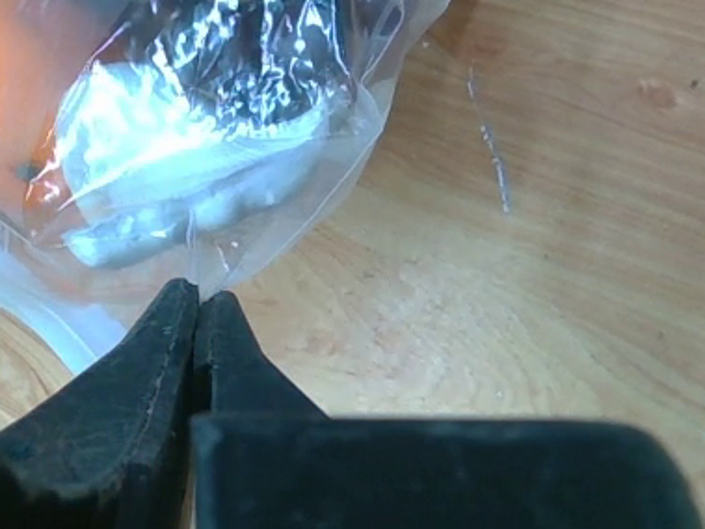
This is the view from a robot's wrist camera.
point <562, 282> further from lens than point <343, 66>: Yes.
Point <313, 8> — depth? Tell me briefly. Depth: 7.0 inches.
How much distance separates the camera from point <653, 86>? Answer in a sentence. It's 8.3 inches away.
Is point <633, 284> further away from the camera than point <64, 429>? Yes.
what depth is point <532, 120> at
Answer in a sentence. I'd estimate 8.8 inches.
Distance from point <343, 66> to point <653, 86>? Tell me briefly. Straight line: 3.3 inches.
